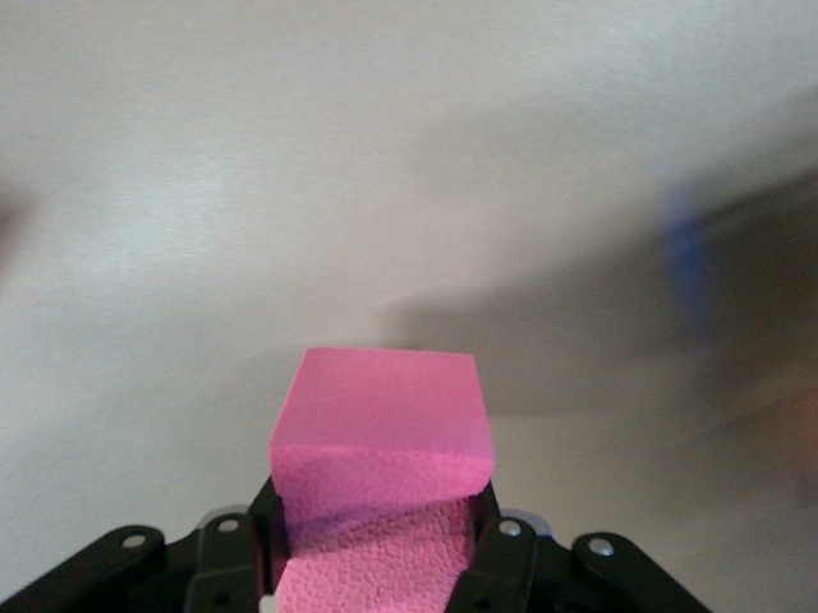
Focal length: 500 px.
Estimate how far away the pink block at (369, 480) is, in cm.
12.9
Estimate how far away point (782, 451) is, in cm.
25.2
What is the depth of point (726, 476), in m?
0.257
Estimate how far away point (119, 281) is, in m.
0.229
